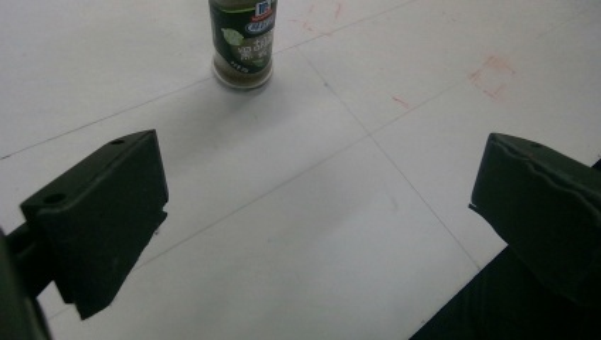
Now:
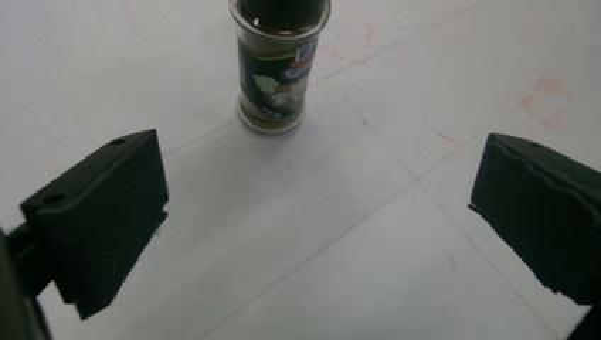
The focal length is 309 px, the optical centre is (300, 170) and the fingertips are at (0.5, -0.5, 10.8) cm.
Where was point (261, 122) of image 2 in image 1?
[232, 78]
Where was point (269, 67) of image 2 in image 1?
[234, 20]
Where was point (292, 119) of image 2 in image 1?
[260, 77]
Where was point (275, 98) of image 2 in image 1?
[241, 51]
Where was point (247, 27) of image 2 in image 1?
out of view
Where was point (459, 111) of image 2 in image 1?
[414, 80]
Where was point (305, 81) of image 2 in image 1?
[269, 39]
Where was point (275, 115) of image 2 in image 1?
[243, 70]
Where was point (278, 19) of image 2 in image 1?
out of view
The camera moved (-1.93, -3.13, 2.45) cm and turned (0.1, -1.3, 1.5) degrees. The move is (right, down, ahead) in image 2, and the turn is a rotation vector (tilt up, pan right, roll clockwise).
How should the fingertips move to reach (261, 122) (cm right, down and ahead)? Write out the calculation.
Match in image 1: (232, 78)
Lens distortion: small
With the camera's turn undone = (232, 78) rotated by (-0.1, 1.3, -1.5) degrees = (237, 81)
Parallax in y = 81 − 122 = -41 px
Pixels from centre = 81 − 170 = -89 px
Depth = (focal length × move down − pixels from centre × move ahead) ÷ parallax = (309 × (-3.13) − (-89) × 2.45) ÷ (-41) = (-967.17 − (-218.05)) ÷ (-41) = -749.12 ÷ (-41) = 18.3 cm
Right of the camera = (x − centre x) × depth ÷ focal length = (261 − 300) × 18.3 ÷ 309 = -2.3 cm
Down from the camera = (y − centre y) × depth ÷ focal length = (122 − 170) × 18.3 ÷ 309 = -2.8 cm
From the fingertips = (right, down, depth) − fingertips = (-2.3, -2.8, 18.3) − (0.5, -0.5, 10.8) = (-2.8, -2.3, 7.5) cm
Would the fingertips close on that exact spot? no
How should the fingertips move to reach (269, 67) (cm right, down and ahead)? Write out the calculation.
Match in image 1: (234, 20)
Lens distortion: small
With the camera's turn undone = (234, 20) rotated by (-0.1, 1.3, -1.5) degrees = (237, 23)
Parallax in y = 23 − 67 = -44 px
Pixels from centre = 23 − 170 = -147 px
Depth = (focal length × move down − pixels from centre × move ahead) ÷ parallax = (309 × (-3.13) − (-147) × 2.45) ÷ (-44) = (-967.17 − (-360.15)) ÷ (-44) = -607.02 ÷ (-44) = 13.8 cm
Right of the camera = (x − centre x) × depth ÷ focal length = (269 − 300) × 13.8 ÷ 309 = -1.4 cm
Down from the camera = (y − centre y) × depth ÷ focal length = (67 − 170) × 13.8 ÷ 309 = -4.6 cm
From the fingertips = (right, down, depth) − fingertips = (-1.4, -4.6, 13.8) − (0.5, -0.5, 10.8) = (-1.9, -4.1, 3.0) cm
Would the fingertips close on that exact spot? no
